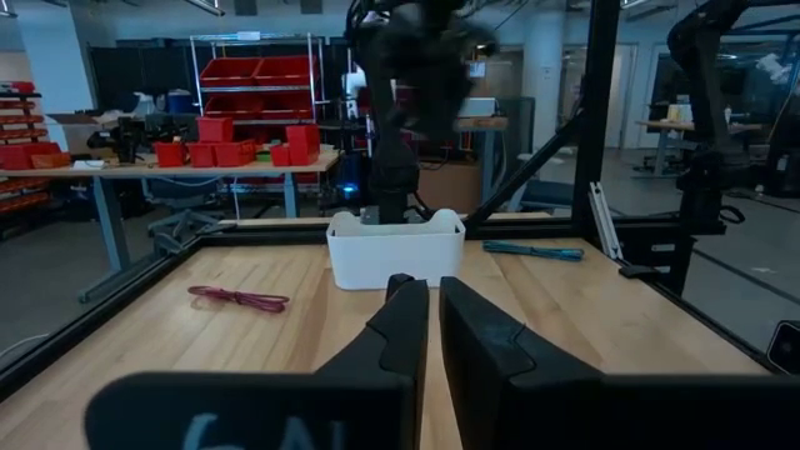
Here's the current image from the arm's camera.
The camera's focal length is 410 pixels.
The approach-axis offset between the TCP and the white bin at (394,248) is 41.1 cm.
The side-to-side move that centers the gripper on the white bin is 2.4 cm left.
